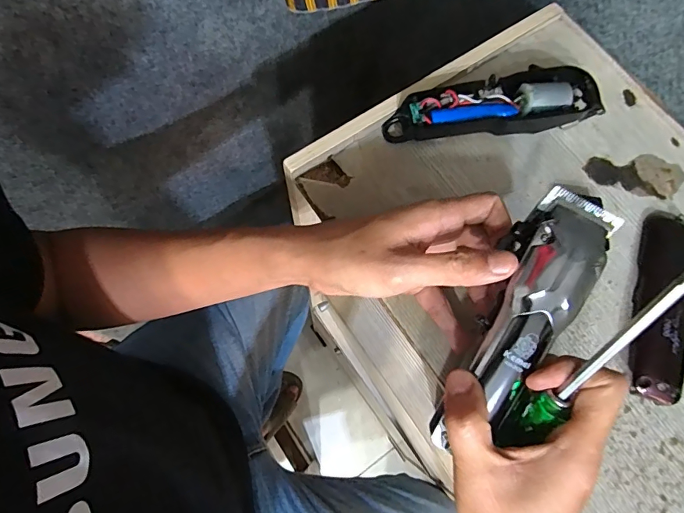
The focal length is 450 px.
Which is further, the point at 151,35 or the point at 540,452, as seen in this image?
the point at 151,35

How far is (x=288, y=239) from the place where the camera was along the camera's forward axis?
0.999 ft

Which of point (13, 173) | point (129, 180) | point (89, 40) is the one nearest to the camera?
point (89, 40)

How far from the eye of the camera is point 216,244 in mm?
328

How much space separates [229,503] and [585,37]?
0.566 meters

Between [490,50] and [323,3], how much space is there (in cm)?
15.4

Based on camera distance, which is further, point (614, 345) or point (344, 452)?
point (344, 452)

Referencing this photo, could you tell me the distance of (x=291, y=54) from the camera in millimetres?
641

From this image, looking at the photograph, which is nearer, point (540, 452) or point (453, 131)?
point (540, 452)

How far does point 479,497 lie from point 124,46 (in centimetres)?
51.4

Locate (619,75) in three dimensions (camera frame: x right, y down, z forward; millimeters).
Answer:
(249, -163, 405)

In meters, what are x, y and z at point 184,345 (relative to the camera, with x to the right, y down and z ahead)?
(-0.215, 0.120, 0.604)

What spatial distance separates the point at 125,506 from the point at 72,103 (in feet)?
1.346

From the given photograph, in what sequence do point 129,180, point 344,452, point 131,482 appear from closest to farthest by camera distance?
point 131,482 < point 129,180 < point 344,452

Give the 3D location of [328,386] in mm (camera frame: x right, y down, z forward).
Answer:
(-37, 347, 1192)

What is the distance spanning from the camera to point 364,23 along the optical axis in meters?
0.674

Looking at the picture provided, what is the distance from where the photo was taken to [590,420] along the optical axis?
239 millimetres

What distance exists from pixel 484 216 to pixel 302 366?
97.9 centimetres

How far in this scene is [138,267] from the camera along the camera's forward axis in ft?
1.161

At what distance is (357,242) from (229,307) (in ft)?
1.371

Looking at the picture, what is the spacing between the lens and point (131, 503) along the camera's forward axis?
0.931ft

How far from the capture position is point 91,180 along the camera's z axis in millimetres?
582

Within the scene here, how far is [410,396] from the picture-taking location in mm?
576
